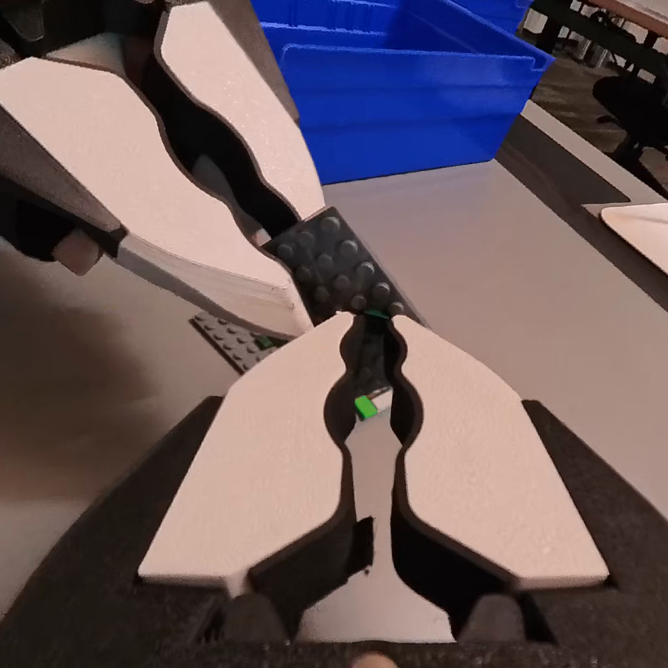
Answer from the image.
<question>Say the depth of pixel 396,393. Tell me briefly.</question>
<answer>Judging by eye, pixel 396,393 is 101 mm from the camera.</answer>
<question>please estimate depth for pixel 78,256
Tell me briefly.</question>
<answer>The range from the camera to pixel 78,256 is 136 mm.</answer>
<question>Report the point-to-point distance between pixel 415,500 and pixel 396,393. Tell me briefly.</question>
<answer>The estimated distance from pixel 396,393 to pixel 415,500 is 31 mm.</answer>
<question>What is the depth value of pixel 648,143? Use a full sentence.</question>
<answer>Relative to the camera, pixel 648,143 sits at a depth of 1951 mm.</answer>
<question>How distant is pixel 473,545 from pixel 168,30? Tell me briefly.</question>
<answer>Straight-line distance, pixel 168,30 to pixel 473,545: 142 mm.</answer>
